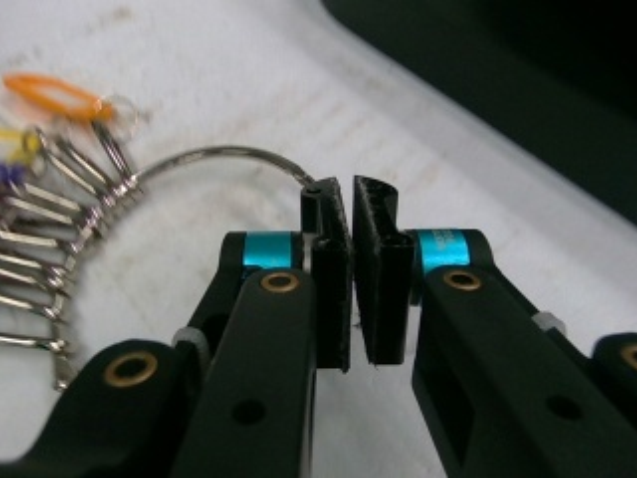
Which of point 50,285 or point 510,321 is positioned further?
point 50,285

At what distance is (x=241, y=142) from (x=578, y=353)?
127mm

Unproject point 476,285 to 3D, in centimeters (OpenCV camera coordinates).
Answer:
(2.6, 0.8, 7.2)

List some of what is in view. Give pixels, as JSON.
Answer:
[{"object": "key ring", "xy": [217, 156]}]

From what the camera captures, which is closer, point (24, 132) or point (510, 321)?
point (510, 321)

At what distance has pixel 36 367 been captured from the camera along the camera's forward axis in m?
0.12

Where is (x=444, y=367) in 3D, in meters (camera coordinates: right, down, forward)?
(0.021, 0.021, 0.073)

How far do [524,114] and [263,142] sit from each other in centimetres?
8.9

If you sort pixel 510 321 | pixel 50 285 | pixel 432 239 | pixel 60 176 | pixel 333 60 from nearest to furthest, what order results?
pixel 510 321
pixel 432 239
pixel 50 285
pixel 60 176
pixel 333 60

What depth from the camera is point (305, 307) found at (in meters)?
0.07

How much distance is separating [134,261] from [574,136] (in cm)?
14.1

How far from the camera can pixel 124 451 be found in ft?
0.15

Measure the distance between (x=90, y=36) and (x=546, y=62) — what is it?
0.661 ft

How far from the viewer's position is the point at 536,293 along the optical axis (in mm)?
125

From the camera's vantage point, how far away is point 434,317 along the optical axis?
70 mm

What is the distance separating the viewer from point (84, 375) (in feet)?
0.18

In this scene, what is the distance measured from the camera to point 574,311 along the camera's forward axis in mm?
122

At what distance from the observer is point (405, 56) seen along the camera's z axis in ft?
0.56
